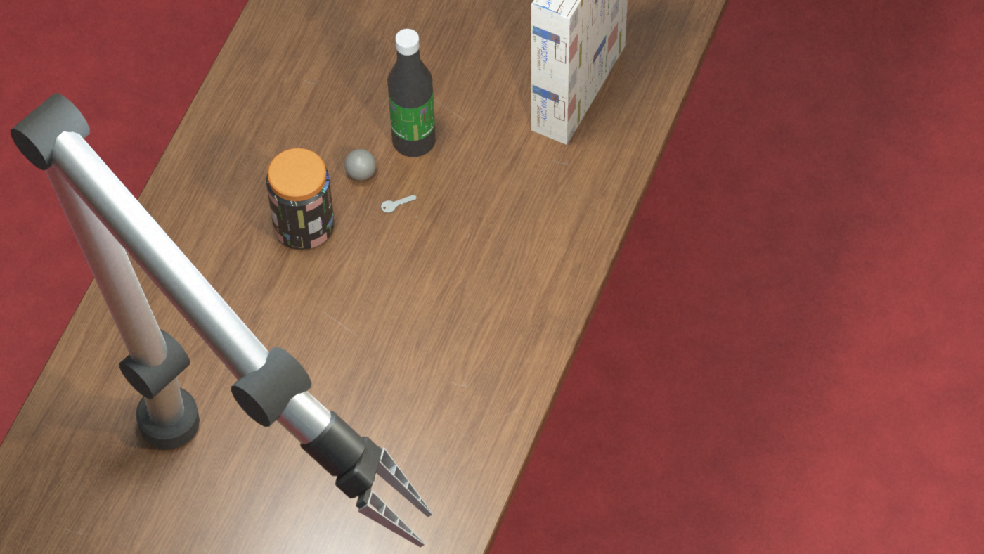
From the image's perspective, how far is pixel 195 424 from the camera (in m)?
3.334

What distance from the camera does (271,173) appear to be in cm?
340.5

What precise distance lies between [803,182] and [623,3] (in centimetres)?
103.3

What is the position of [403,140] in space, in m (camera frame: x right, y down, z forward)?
(-0.120, -0.185, 3.544)

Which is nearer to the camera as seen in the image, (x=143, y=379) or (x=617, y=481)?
(x=143, y=379)

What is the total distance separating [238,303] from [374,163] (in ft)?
0.888

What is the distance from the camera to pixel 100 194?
2868 millimetres

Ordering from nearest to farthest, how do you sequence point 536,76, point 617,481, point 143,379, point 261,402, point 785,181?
1. point 261,402
2. point 143,379
3. point 536,76
4. point 617,481
5. point 785,181

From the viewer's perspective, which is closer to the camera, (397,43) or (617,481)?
(397,43)

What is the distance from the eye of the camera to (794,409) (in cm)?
427.5

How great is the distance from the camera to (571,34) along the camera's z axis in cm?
337.6

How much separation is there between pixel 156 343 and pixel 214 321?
1.211 feet

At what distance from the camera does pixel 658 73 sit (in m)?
3.642

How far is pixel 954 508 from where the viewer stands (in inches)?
164.47

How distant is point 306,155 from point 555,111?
35.2 cm

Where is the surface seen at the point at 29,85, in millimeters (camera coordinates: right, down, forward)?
(-820, -340, 4636)

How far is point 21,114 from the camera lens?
4603 mm
